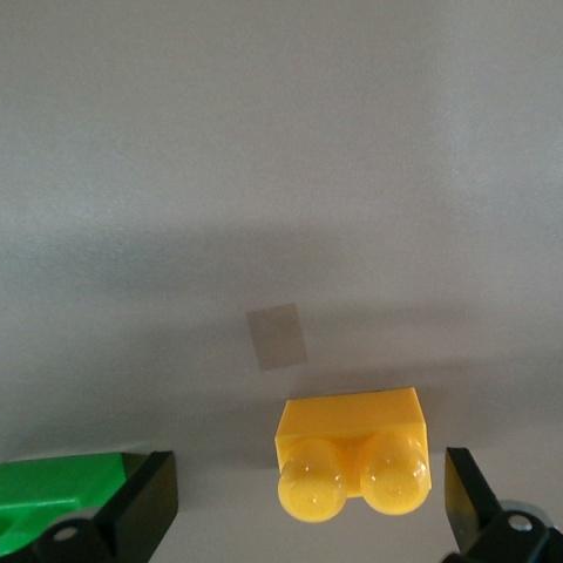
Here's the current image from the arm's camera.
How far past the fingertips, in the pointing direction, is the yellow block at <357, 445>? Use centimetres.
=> 2.4 cm
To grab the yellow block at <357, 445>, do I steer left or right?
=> Right
